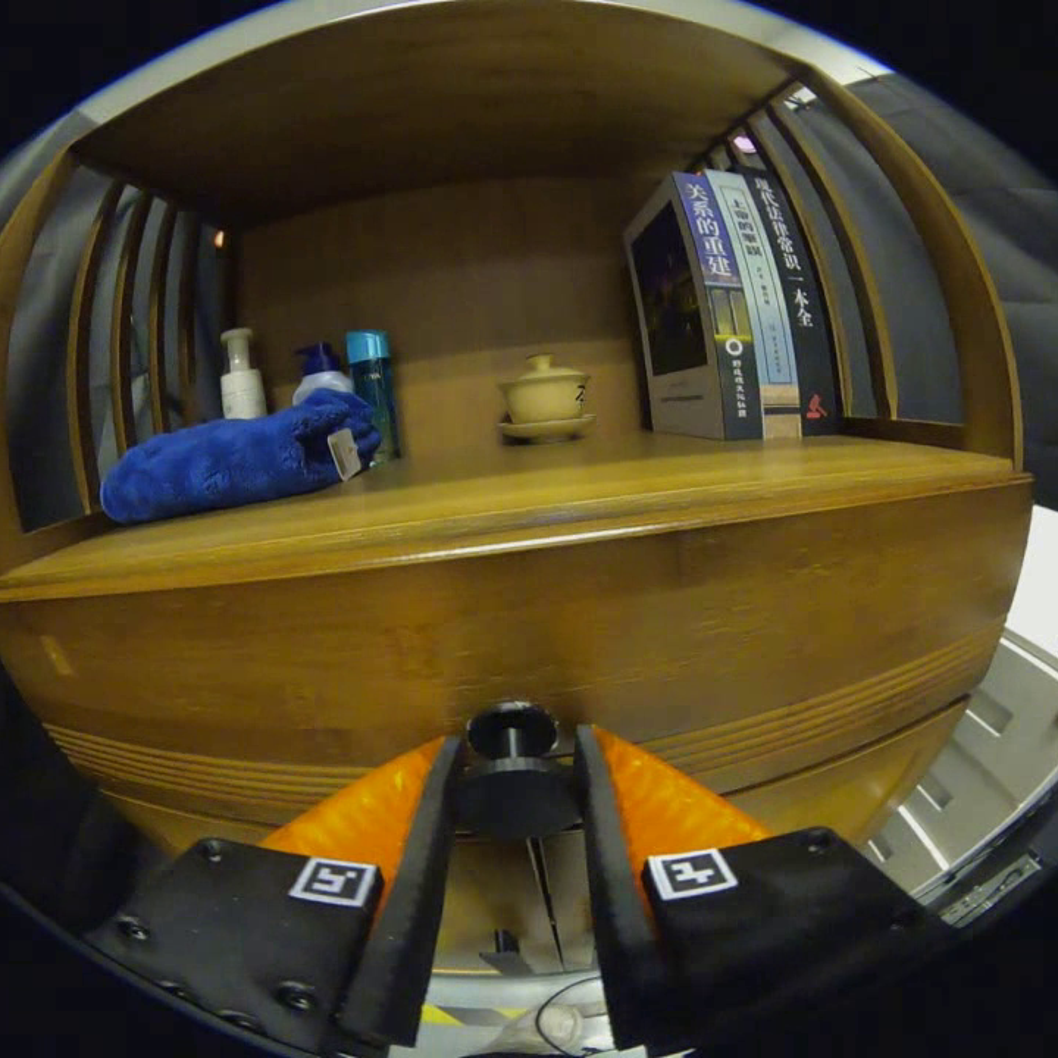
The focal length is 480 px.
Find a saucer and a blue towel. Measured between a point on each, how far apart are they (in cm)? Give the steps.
Saucer: pixel (565, 428), depth: about 38.3 cm
Blue towel: pixel (231, 460), depth: about 23.9 cm
Gap across the image: about 21.1 cm
Depth gap = 38.3 - 23.9 = 14.4 cm
Distance = sqrt(gap across the image^2 + depth gap^2) = sqrt(21.1^2 + 14.4^2) = 25.5 cm
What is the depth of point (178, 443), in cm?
25.6
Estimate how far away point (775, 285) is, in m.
0.255
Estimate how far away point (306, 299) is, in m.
0.429
